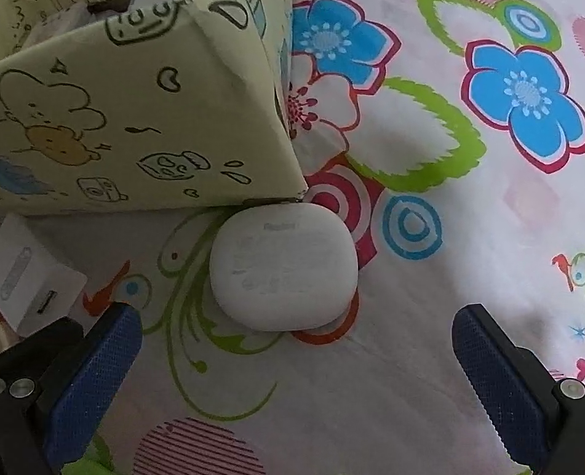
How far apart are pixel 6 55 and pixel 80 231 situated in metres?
0.14

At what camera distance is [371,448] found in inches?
4.86

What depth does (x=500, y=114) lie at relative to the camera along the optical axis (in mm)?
158

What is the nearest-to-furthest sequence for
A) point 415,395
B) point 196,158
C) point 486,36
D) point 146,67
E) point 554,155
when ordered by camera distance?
1. point 146,67
2. point 196,158
3. point 415,395
4. point 554,155
5. point 486,36

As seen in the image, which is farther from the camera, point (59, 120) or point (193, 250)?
point (193, 250)

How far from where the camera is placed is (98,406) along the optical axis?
84 mm

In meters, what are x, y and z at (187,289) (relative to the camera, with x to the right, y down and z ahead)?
(-0.042, 0.021, 0.148)

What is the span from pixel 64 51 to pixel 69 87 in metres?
0.01

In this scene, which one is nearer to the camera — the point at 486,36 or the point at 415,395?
the point at 415,395

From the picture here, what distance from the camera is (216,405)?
0.13 meters

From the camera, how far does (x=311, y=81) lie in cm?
17.3

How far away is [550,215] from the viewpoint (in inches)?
5.56

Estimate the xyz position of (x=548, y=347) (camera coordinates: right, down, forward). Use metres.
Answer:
(0.104, 0.048, 0.125)

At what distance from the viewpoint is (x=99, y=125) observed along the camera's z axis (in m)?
0.09

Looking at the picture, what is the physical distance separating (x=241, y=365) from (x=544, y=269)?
13.0cm

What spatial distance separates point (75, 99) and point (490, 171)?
15.9 cm

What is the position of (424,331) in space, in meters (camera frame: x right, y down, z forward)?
(0.049, 0.036, 0.134)

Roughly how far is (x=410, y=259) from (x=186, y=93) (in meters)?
0.10

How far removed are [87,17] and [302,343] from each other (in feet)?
0.75

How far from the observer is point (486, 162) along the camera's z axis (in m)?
0.15

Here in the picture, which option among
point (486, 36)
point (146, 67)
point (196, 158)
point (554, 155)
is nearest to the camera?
point (146, 67)

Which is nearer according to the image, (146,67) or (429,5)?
(146,67)

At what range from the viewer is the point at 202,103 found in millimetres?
84
